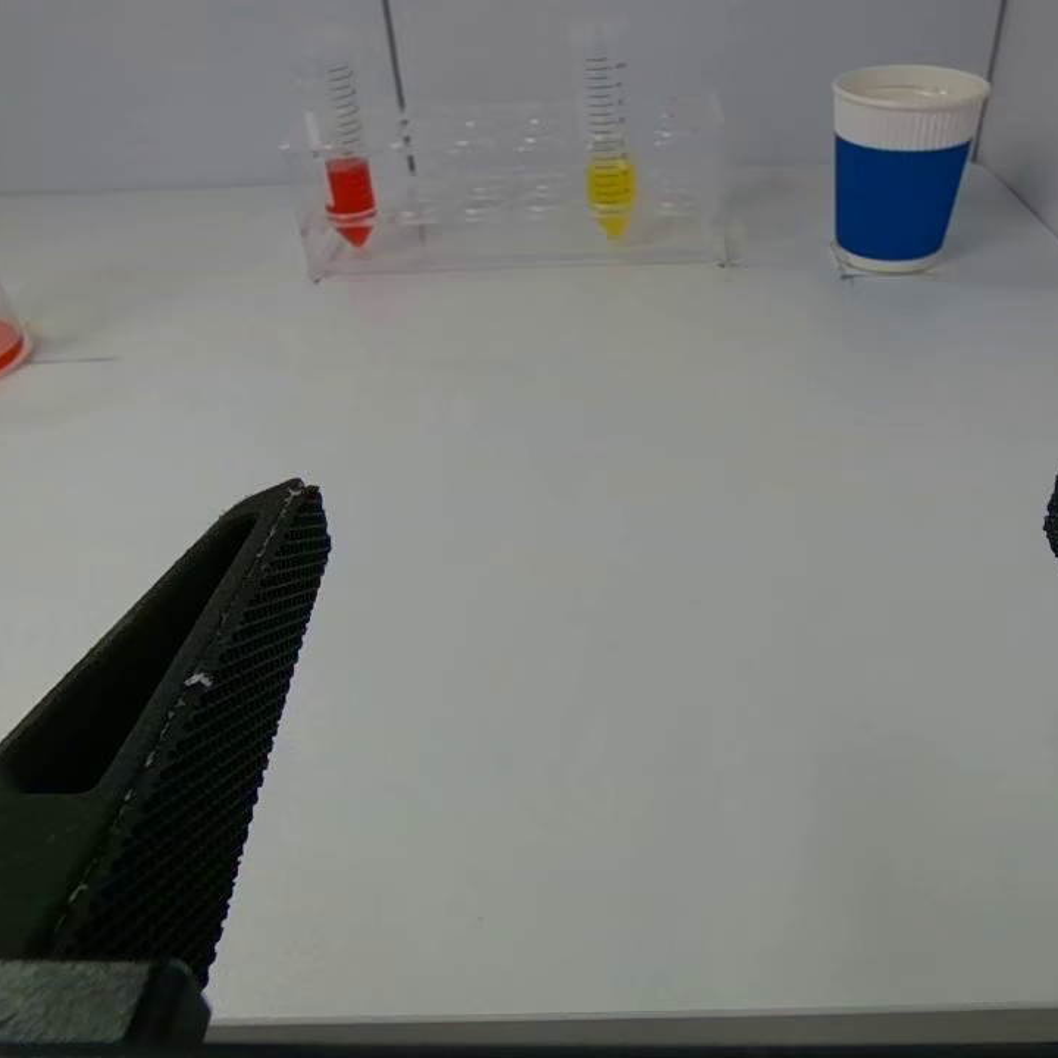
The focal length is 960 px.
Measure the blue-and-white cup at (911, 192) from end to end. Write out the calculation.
Physical span ≈ 11.1 cm
Edges: (911, 65), (911, 271)
Apparent span = 271 − 65 = 206 px
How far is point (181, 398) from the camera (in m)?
0.442
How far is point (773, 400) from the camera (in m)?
0.420
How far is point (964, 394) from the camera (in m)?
0.419
